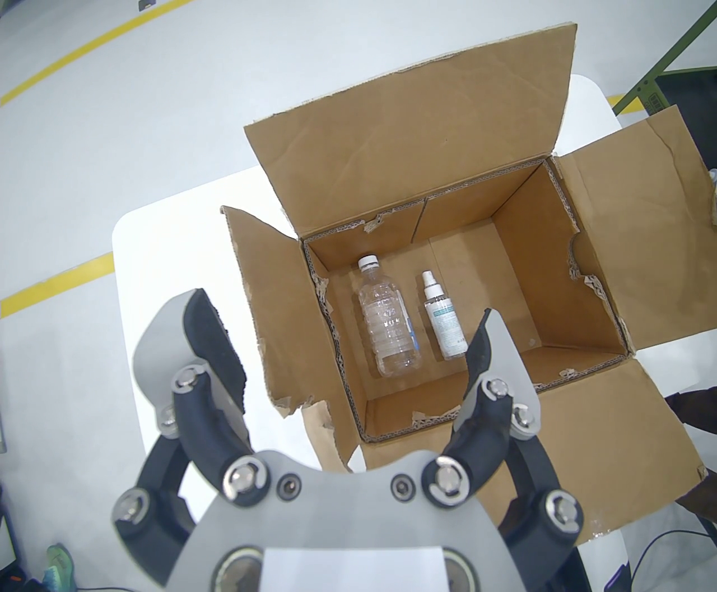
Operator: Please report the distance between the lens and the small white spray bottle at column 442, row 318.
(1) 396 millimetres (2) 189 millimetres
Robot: 1
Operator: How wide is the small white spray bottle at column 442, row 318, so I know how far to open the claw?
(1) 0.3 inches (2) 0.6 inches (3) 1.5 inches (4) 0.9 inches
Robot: 3
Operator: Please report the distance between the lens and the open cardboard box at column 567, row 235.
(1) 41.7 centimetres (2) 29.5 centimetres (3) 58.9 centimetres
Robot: 2
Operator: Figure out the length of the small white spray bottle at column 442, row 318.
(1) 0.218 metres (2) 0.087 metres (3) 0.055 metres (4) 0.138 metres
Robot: 4
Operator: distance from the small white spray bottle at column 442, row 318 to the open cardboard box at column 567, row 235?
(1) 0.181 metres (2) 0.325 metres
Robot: 1
